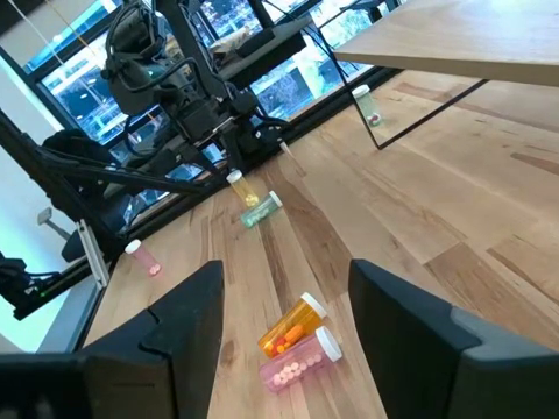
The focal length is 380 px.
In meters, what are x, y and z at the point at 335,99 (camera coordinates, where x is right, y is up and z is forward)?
(0.114, 0.225, 0.776)

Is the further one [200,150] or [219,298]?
[200,150]

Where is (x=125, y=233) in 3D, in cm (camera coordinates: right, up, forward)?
(-33.5, -5.2, 79.5)

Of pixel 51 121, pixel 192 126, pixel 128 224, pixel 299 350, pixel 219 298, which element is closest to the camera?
pixel 219 298

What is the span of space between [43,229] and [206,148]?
2.78m

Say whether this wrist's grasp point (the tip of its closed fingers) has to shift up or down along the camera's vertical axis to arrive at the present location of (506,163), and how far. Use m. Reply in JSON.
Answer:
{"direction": "up", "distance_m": 0.062}

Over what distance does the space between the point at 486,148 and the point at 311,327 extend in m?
0.26

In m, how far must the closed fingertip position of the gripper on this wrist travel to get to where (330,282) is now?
0.27

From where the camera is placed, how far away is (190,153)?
573 millimetres

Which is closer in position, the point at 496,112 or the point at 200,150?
the point at 496,112

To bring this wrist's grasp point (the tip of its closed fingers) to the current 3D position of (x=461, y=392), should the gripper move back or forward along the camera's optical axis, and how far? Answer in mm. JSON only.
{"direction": "back", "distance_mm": 50}

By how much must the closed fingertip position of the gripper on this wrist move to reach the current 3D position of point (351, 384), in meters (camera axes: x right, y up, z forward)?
(0.047, -0.106, 0.161)

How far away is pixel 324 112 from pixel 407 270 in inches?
19.16

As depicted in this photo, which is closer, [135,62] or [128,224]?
[135,62]

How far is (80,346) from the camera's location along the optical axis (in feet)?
1.78

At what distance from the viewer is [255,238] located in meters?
0.52

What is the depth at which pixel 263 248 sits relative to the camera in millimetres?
486

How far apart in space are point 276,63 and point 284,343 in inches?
35.14

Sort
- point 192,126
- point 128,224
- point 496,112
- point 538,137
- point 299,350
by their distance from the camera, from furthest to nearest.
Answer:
point 128,224 → point 192,126 → point 496,112 → point 538,137 → point 299,350

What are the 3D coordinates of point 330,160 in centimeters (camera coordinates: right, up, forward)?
(7.7, 7.6, 58.6)

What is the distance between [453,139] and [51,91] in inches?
151.21

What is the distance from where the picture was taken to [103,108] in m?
3.50

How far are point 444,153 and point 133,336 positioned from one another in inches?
17.09

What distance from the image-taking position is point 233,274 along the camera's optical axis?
1.551 feet

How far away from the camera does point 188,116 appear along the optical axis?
1.793 feet

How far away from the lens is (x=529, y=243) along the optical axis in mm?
287

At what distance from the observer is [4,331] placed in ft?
8.16
